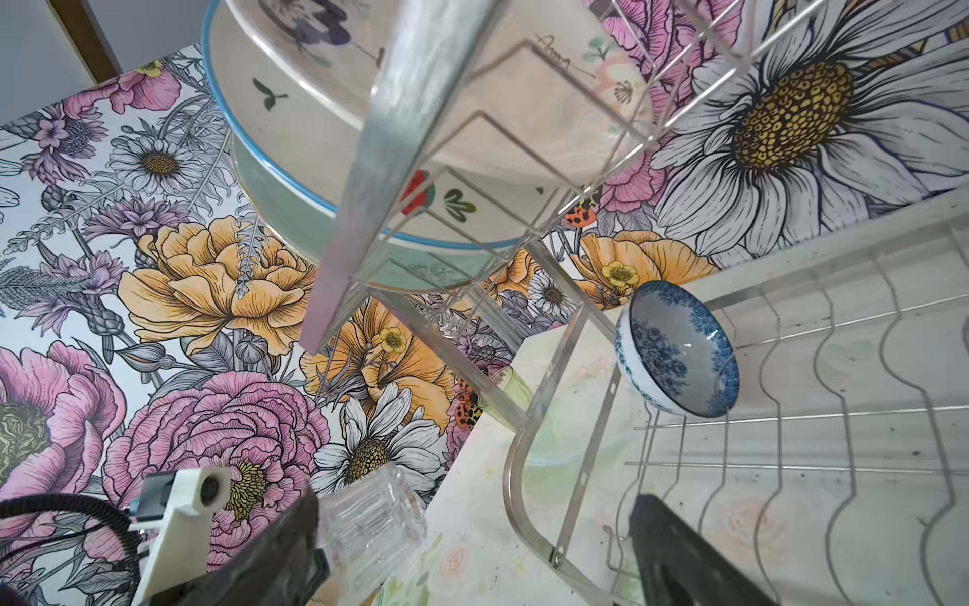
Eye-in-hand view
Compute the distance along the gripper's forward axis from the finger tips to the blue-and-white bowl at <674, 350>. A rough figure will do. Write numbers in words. Twenty-three centimetres.
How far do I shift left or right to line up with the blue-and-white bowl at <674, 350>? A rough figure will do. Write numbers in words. Twenty centimetres right.
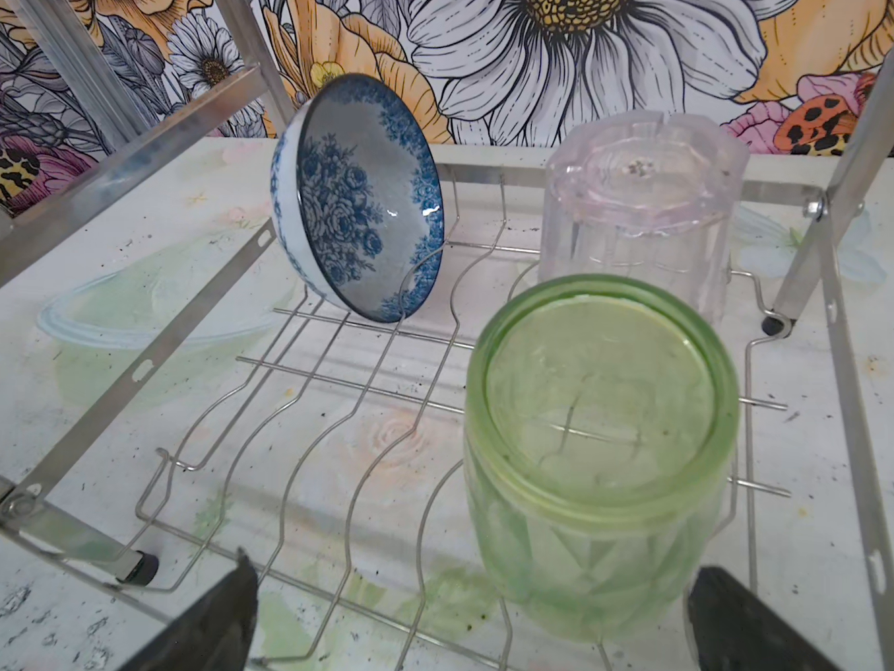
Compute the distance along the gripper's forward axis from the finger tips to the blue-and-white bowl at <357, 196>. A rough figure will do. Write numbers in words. Twenty-three centimetres.
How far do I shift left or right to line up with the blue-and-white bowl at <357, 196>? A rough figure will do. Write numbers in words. Seven centimetres left.
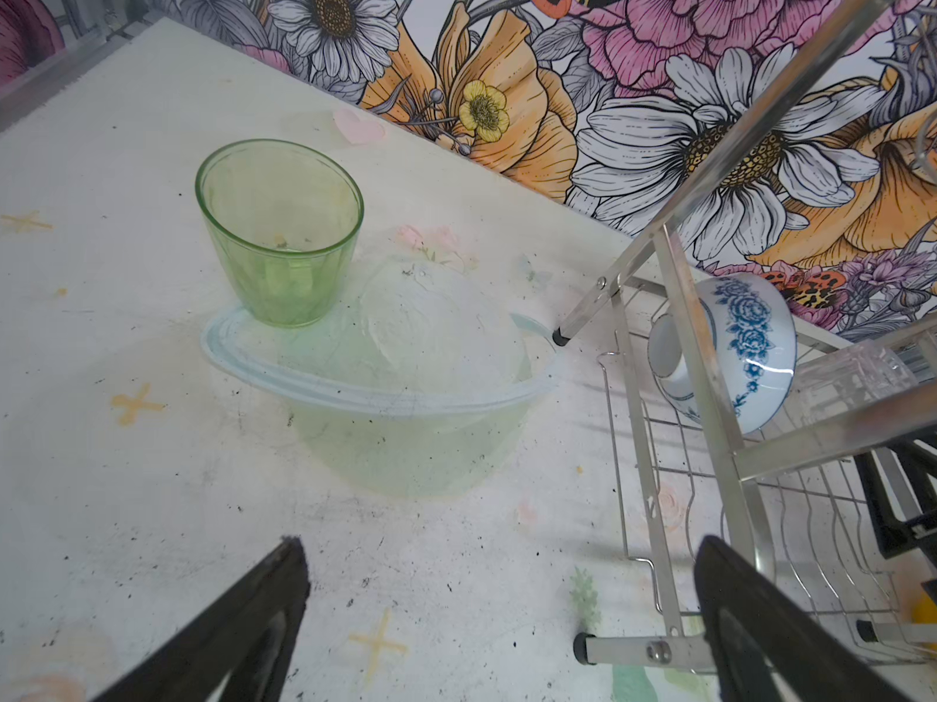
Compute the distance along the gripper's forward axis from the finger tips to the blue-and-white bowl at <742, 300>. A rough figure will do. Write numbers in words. Nineteen centimetres.
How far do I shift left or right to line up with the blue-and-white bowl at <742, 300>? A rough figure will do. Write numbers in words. Seventeen centimetres right.
